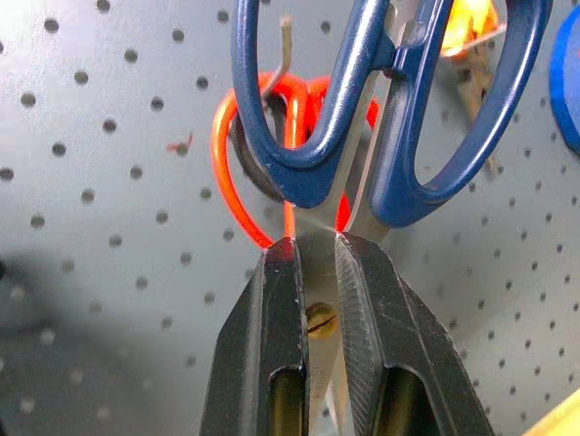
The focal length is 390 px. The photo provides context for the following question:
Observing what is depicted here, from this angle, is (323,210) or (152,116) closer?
(323,210)

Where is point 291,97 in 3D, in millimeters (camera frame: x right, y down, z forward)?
(1, -56, 180)

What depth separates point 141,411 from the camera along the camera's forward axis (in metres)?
0.200

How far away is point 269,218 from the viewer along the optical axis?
0.206m

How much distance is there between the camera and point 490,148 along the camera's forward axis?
11.3 cm

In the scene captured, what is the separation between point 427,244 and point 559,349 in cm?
15.0

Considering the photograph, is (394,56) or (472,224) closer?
(394,56)

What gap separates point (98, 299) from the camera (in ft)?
0.606

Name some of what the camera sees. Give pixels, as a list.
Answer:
- blue-handled scissors (379, 106)

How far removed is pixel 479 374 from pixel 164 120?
0.853ft

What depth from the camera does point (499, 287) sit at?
0.858 feet

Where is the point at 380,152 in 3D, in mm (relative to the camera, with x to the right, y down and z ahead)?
(24, -17, 101)

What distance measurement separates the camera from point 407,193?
0.104 meters

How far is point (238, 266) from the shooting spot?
20.3cm

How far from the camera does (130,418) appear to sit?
0.653 feet

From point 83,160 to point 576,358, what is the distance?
1.181ft

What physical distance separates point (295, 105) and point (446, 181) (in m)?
0.088

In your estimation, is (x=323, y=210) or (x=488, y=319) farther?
(x=488, y=319)
